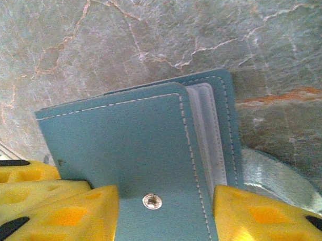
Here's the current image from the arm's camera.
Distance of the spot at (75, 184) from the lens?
Roughly 9.4 cm.
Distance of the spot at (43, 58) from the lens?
Roughly 19.5 cm.
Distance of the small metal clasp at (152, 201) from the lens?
Roughly 9.2 cm.
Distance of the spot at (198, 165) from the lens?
Roughly 8.0 cm.
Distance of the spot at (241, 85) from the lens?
Roughly 9.2 cm.
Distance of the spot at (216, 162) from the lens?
Roughly 9.5 cm.
